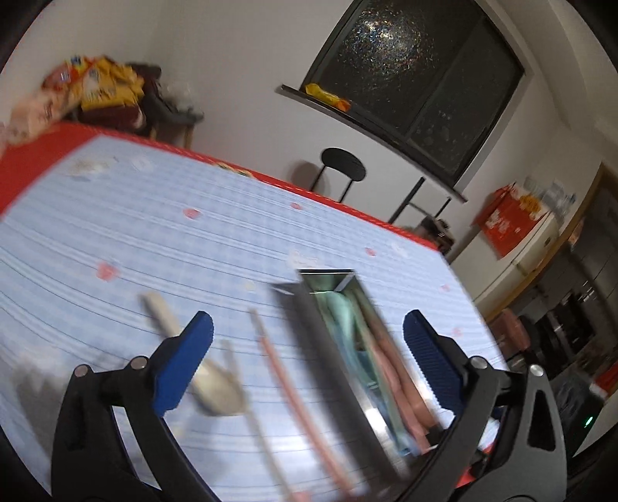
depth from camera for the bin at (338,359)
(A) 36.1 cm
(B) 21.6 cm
B
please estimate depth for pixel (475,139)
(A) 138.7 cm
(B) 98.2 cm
A
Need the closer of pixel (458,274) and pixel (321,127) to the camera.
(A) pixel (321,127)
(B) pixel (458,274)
A
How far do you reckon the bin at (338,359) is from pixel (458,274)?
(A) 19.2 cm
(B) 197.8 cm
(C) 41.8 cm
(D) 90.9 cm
B
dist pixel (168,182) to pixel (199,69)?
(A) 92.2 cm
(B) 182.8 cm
A
